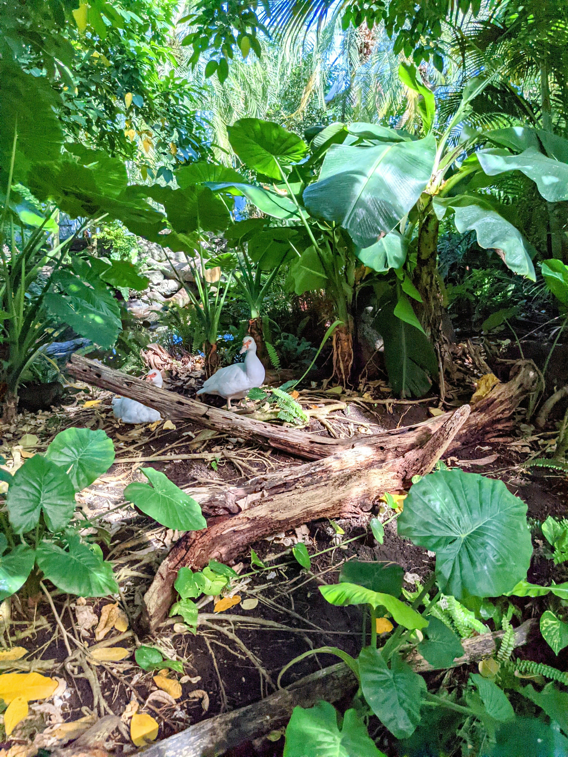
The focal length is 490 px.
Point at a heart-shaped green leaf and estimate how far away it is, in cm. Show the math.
Pixel: (469, 532)
Opposite edges: (420, 481), (517, 582)
Size in pixels = sqrt((517 - 420)^2 + (582 - 481)^2) = 140 px
Real size ≈ 50.4 cm
Distance = focal length * real size / size in pixels = 490 * 50.4 / 140 = 176.4 cm
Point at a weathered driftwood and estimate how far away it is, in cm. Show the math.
Pixel: (309, 442)
Opposite edges: (70, 370), (506, 423)
Size in pixels = sqrt((506 - 70)^2 + (423 - 370)^2) = 439 px
Real size ≈ 288.9 cm
Distance = focal length * real size / size in pixels = 490 * 288.9 / 439 = 322.5 cm
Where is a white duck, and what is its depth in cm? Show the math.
Pixel: (237, 376)
Opposite edges: (197, 393), (257, 357)
Size in pixels = sqrt((257 - 197)^2 + (393 - 357)^2) = 70 px
Real size ≈ 50.8 cm
Distance = focal length * real size / size in pixels = 490 * 50.8 / 70 = 355.6 cm
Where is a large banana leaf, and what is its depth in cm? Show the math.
Pixel: (370, 186)
Opposite edges: (313, 213), (434, 156)
Size in pixels = sqrt((434 - 313)^2 + (213 - 156)^2) = 134 px
Real size ≈ 75.9 cm
Distance = focal length * real size / size in pixels = 490 * 75.9 / 134 = 277.5 cm
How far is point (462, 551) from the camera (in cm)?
169.6
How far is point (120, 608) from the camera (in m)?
2.104
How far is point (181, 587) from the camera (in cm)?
206.1
